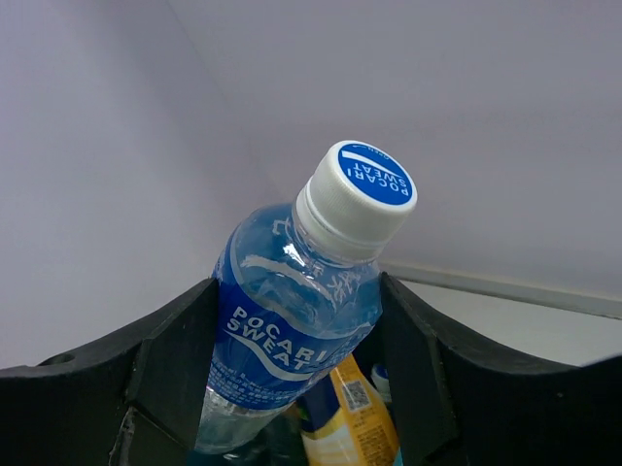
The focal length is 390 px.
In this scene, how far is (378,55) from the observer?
44.8cm

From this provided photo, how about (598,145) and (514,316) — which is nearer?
(598,145)

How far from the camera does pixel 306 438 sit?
25.8cm

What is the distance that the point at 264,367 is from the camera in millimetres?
136

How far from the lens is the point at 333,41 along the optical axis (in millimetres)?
463

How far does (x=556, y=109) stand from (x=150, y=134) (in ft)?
1.56

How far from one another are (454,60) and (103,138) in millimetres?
411

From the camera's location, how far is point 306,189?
12.1 centimetres

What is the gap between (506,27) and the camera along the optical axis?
363 mm

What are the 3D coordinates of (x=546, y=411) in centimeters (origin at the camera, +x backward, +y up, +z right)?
(-4.8, -2.2, 3.0)

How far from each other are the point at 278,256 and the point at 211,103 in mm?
509

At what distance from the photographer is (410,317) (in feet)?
0.33

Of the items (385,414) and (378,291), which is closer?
(378,291)

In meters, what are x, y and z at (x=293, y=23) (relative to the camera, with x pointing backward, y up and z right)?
(-0.473, 0.264, -0.025)

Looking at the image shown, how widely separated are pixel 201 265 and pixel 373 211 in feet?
1.71

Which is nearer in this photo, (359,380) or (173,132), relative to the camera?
(359,380)

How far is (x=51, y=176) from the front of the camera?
416 millimetres

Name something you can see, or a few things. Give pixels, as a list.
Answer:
- blue-labelled clear bottle (292,320)
